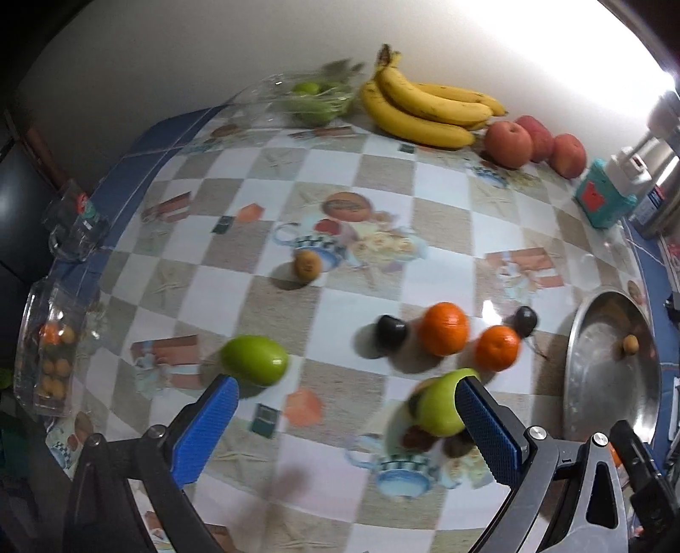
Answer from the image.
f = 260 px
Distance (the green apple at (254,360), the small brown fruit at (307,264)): 85 millimetres
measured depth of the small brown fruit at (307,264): 204 millimetres
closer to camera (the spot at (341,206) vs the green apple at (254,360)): The green apple at (254,360)
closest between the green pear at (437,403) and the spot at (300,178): The green pear at (437,403)
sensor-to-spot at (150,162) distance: 334 millimetres
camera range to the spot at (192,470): 61 millimetres
